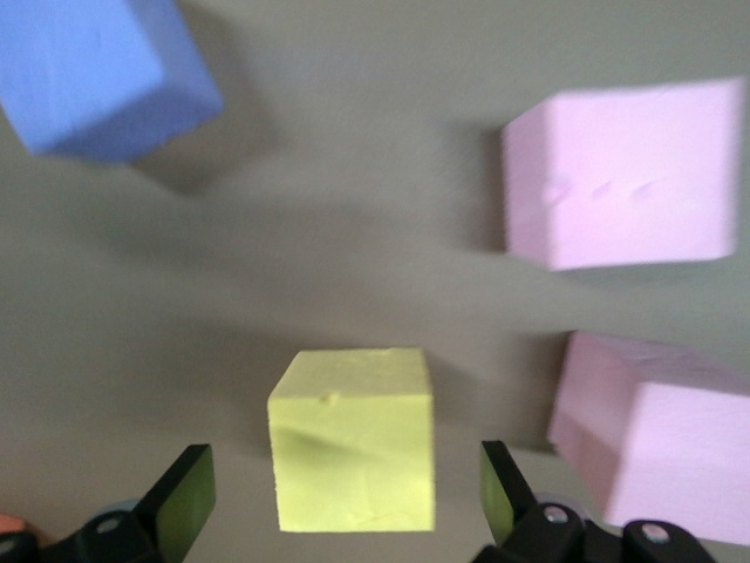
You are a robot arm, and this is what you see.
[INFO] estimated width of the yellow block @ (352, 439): 6.3cm
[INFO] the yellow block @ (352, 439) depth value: 17.5cm
